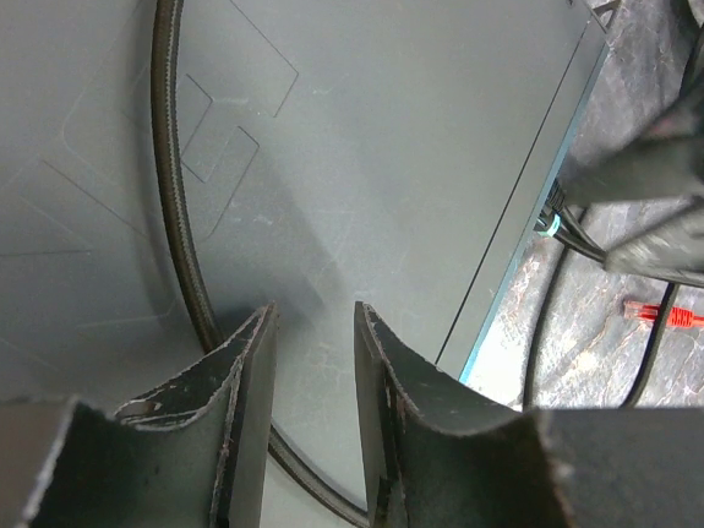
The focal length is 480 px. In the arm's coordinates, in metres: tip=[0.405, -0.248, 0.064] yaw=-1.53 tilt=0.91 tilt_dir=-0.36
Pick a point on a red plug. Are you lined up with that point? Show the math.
Red plug: at (681, 317)
Spot straight below the gripper: (298, 309)
Offset right in the image ≈ 0.296 m
Offset up in the image ≈ -0.036 m
Image right, in the arm's axes = (cos(yaw), sin(yaw)) = (cos(-1.53), sin(-1.53)) = (0.041, -0.999)
Image up, in the arm's axes = (-sin(yaw), cos(yaw)) = (0.999, 0.041)
Move = offset right × image right + offset up × image up = 0.296 × (0.041, -0.999) + (-0.036) × (0.999, 0.041) = (-0.024, -0.297) m
Goal = tip + move = (0.405, -0.248) + (-0.024, -0.297) = (0.381, -0.545) m
Distance to move = √((-0.024)² + (-0.297)²) = 0.298 m
Lined up (within 0.02 m)? 0.298 ≥ 0.02, so no
